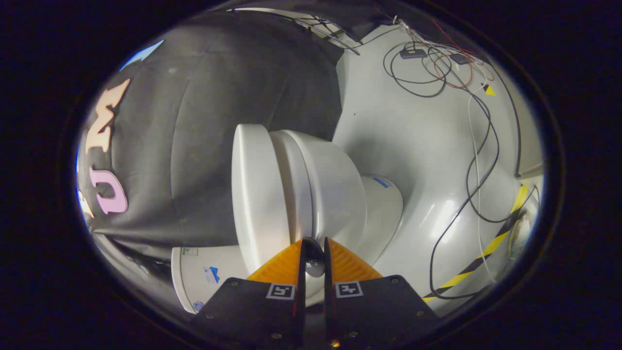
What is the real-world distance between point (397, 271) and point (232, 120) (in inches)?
30.79

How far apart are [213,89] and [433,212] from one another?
788 mm

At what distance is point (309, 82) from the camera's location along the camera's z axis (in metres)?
0.538

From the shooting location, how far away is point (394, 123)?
0.428 m

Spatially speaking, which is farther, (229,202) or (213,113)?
(229,202)

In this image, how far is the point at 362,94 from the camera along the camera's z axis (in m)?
0.537

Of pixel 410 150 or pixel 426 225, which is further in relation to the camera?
pixel 410 150

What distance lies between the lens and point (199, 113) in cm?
39.7

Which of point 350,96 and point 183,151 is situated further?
point 350,96

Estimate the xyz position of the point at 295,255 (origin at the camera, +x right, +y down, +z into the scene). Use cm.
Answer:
(-1.4, 6.1, 10.2)

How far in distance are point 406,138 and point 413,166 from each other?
0.327 ft

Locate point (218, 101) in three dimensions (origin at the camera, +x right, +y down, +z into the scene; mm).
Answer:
(-331, -316, 410)

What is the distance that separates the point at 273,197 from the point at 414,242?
405mm

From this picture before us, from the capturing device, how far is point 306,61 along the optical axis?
0.483 meters

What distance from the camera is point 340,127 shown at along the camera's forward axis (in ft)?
2.148

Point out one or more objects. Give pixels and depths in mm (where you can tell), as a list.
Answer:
- red wire [471, 73]
- pale glossy floor [413, 146]: 376 mm
- pedestal [384, 204]
- white toilet [316, 194]
- tank [204, 272]: 304 mm
- toilet lid [252, 189]: 122 mm

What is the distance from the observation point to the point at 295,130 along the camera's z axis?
61.3 centimetres

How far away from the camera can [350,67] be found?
0.590 metres
